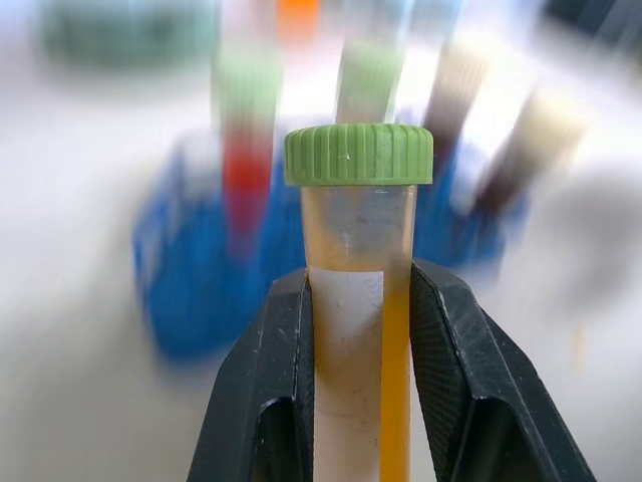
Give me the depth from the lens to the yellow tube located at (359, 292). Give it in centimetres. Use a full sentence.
The range from the camera to the yellow tube located at (359, 292) is 8.3 centimeters.
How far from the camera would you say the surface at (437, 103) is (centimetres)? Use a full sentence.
The depth of the surface at (437, 103) is 23.9 centimeters.
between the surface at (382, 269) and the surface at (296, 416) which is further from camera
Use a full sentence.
Of the surface at (382, 269) and the surface at (296, 416), the more remote from the camera is the surface at (382, 269).
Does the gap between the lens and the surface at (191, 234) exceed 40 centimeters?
No.
